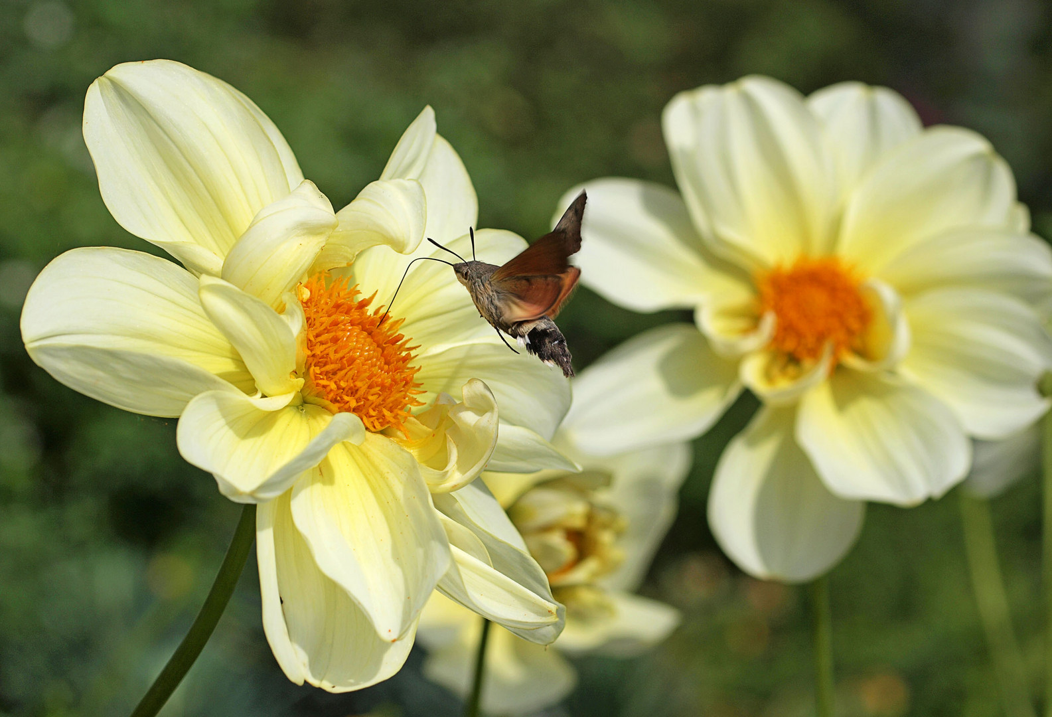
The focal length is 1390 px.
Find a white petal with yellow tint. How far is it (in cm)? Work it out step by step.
Pixel: (126, 332)
Endpoints: (30, 289), (253, 384)
Apparent size = √((253 - 30)² + (384 - 289)²) = 242 px
True size ≈ 3.8 cm
Distance = focal length · true size / apparent size = 1390 · 3.8 / 242 = 21.8 cm
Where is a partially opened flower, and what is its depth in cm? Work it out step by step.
Pixel: (304, 364)
Endpoints: (106, 74), (531, 638)
Apparent size = √((531 - 106)² + (638 - 74)²) = 706 px
True size ≈ 11.9 cm
Distance = focal length · true size / apparent size = 1390 · 11.9 / 706 = 23.4 cm
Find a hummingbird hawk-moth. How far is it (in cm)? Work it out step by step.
Pixel: (526, 289)
Endpoints: (494, 326), (587, 198)
Apparent size = √((587 - 494)² + (326 - 198)²) = 158 px
True size ≈ 2.8 cm
Distance = focal length · true size / apparent size = 1390 · 2.8 / 158 = 24.6 cm
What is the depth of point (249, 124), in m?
0.24
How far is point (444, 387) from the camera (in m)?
0.26
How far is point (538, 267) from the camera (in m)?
0.24
